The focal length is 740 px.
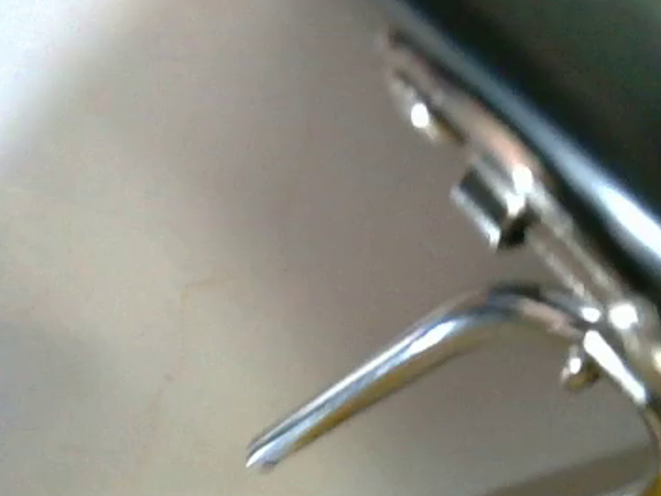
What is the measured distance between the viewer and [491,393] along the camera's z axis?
0.359 feet

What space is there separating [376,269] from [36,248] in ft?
0.314

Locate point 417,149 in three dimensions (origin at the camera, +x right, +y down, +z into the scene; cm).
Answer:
(1.5, -1.7, 12.8)

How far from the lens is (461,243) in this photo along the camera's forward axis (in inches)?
4.68

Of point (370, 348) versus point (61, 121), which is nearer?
point (370, 348)

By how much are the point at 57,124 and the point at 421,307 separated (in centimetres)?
11.5

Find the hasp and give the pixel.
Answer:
(534,235)

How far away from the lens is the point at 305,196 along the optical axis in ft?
0.457

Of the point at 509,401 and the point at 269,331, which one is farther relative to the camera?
the point at 269,331

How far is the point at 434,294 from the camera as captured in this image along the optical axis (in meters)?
0.119

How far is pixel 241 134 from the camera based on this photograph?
153mm

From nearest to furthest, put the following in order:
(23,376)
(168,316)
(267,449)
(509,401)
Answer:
(509,401) → (267,449) → (168,316) → (23,376)

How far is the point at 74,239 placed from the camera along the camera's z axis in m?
0.174

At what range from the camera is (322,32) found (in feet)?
0.484

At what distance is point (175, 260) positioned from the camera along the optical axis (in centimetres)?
15.4

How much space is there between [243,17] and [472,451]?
10.3 centimetres

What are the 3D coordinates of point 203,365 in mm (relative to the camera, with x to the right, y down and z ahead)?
(-24, 23, 143)

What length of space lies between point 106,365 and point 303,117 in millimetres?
67
